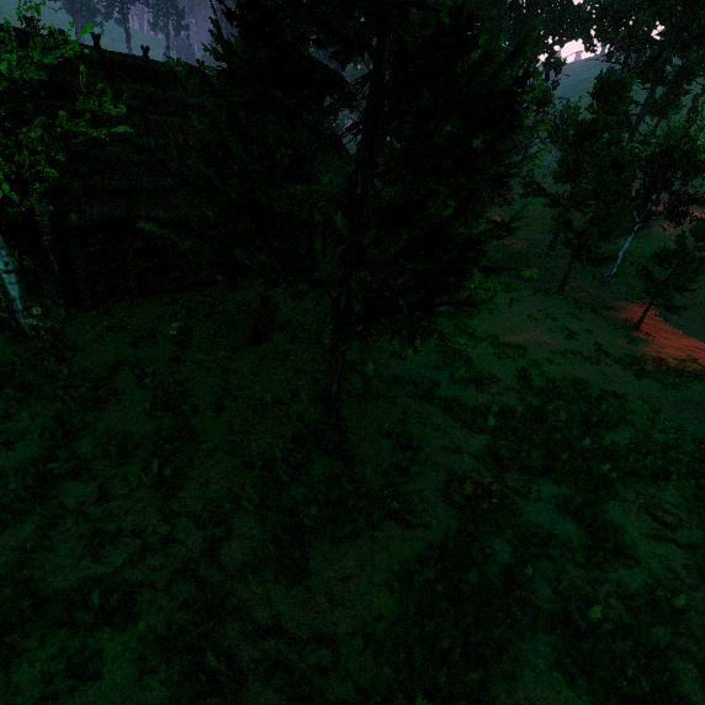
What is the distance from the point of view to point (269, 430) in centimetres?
1022

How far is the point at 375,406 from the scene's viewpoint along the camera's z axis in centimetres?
1128

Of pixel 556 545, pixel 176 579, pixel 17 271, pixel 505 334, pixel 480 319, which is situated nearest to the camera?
pixel 176 579

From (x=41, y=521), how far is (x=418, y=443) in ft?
27.3

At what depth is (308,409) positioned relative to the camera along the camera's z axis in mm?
10871

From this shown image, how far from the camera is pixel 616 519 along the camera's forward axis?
360 inches

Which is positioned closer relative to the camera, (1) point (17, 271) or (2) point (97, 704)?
(2) point (97, 704)

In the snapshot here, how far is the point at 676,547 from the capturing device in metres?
8.70

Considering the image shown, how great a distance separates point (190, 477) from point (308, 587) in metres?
3.70

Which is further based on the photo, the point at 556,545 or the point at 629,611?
the point at 556,545

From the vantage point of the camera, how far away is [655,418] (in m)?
14.8

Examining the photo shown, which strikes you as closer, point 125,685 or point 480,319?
point 125,685

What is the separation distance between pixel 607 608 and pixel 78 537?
1010 centimetres

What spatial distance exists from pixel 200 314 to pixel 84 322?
3771 millimetres

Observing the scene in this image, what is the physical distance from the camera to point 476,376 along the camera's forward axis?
49.8 feet

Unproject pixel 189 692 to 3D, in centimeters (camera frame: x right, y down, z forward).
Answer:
(-233, 487, 548)

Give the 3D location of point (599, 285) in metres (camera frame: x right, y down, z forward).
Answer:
(18.90, -5.06, 30.22)

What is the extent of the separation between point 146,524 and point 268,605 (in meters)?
3.02

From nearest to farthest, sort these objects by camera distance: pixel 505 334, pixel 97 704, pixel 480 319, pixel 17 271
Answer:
pixel 97 704
pixel 17 271
pixel 505 334
pixel 480 319

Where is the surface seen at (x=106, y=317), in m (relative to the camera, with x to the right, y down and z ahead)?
(-8.78, -1.22, 14.21)

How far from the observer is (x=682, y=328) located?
25149mm

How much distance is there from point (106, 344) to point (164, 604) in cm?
932

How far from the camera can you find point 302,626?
6.42 m
